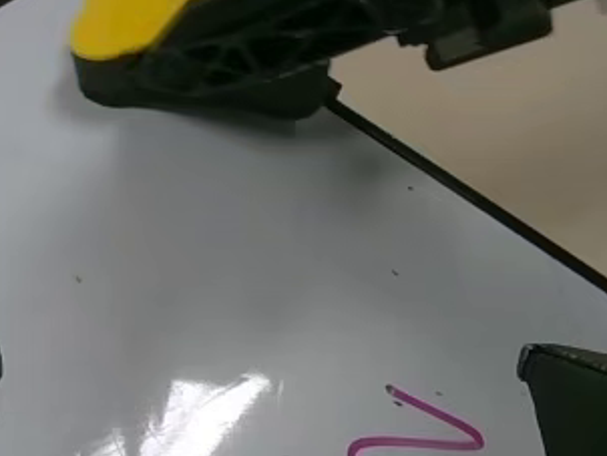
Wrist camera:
1. Compare point (394, 169) with point (147, 364): which one is closer to the camera? Reply in plain English.
Point (147, 364), I think.
2. Report the depth value at point (127, 286). Answer in centimetres. Reply in plain English.
The camera is 18.3 centimetres from point (127, 286).
3. In terms of distance from the camera, does point (111, 284) exceed point (445, 215)?
no
4. Say the depth of point (292, 113). Answer in centimetres. Reply in plain English.
Approximately 22.6 centimetres.
5. Camera distance of point (461, 270)? Answer in centimetres. Reply in plain English.
Its depth is about 21.4 centimetres.
